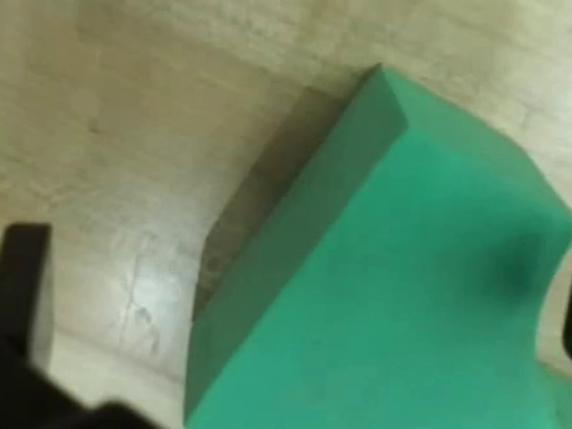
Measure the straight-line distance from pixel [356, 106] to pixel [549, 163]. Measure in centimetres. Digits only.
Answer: 4.5
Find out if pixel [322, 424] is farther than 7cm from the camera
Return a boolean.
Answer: True
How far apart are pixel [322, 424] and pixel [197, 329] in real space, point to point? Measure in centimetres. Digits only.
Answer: 4.5
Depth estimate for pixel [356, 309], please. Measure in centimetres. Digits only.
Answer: 16.9
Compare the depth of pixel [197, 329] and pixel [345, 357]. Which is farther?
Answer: pixel [197, 329]
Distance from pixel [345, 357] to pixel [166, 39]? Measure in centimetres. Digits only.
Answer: 7.3
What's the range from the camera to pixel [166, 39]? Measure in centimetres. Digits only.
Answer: 19.3
